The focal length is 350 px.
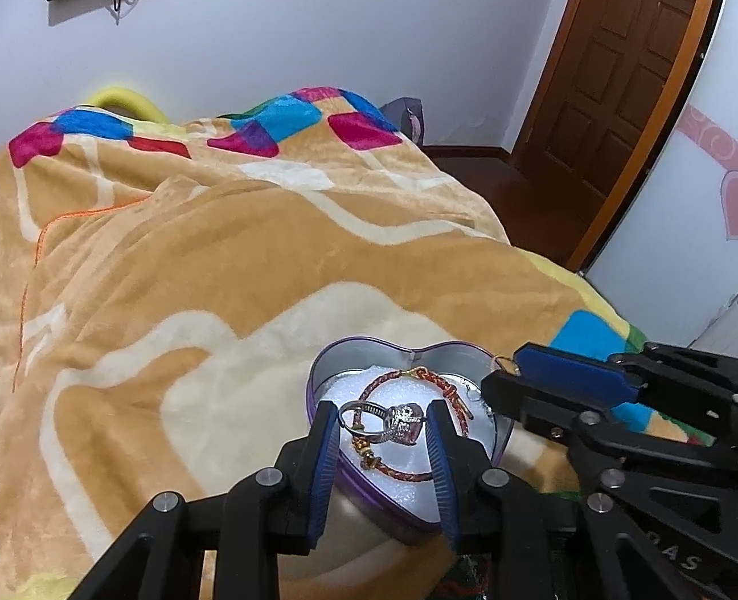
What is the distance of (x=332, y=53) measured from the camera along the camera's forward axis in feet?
3.700

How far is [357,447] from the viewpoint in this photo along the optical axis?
14.1cm

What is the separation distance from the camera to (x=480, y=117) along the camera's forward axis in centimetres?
174.2

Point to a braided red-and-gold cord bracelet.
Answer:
(401, 379)

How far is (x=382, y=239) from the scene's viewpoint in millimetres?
261

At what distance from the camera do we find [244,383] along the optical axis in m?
0.178

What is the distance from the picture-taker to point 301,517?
67mm

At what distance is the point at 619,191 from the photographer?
874 millimetres

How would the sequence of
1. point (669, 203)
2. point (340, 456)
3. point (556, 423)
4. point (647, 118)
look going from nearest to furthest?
1. point (556, 423)
2. point (340, 456)
3. point (669, 203)
4. point (647, 118)

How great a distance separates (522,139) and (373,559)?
2233 mm

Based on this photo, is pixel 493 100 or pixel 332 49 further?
pixel 493 100

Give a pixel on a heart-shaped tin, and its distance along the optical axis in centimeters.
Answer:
[327, 364], 16.6 centimeters

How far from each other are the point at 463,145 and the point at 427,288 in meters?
1.915

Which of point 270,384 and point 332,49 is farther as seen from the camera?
point 332,49

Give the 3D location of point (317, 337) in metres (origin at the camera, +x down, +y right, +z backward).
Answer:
(0.022, -0.030, -0.203)

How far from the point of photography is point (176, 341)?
0.588ft

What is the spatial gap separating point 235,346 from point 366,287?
3.62 inches

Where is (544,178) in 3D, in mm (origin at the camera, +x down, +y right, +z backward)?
(-727, 1006, -1774)

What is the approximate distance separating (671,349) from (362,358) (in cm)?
15.7

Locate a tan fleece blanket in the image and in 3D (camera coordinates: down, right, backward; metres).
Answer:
[156,298], at (-0.003, -0.131, -0.187)
